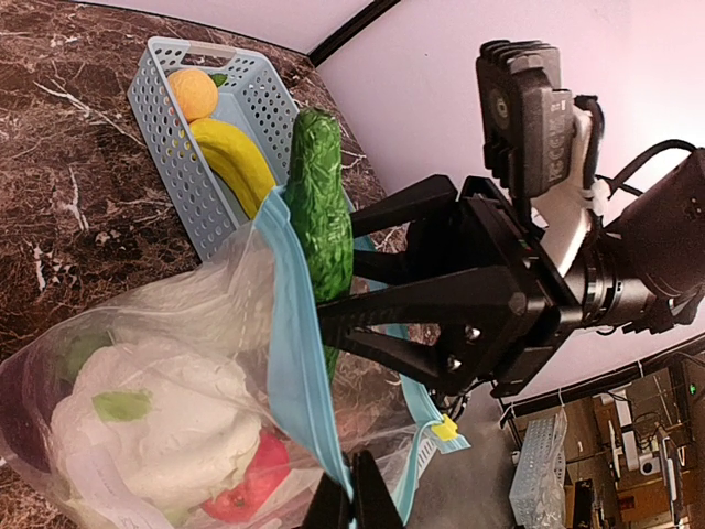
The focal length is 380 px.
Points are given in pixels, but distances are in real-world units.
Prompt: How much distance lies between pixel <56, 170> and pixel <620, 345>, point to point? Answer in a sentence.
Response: The 3D distance between pixel <56, 170> and pixel <620, 345> comes to 40 inches.

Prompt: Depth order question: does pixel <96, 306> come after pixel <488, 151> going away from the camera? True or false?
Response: true

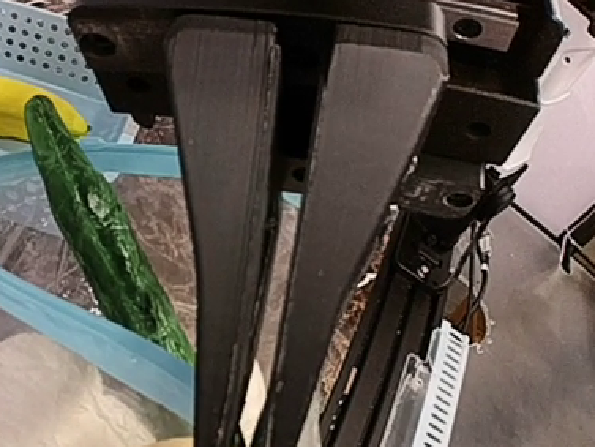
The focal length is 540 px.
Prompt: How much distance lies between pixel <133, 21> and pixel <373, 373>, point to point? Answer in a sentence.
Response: The 3D distance between pixel <133, 21> and pixel <373, 373> comes to 17 inches.

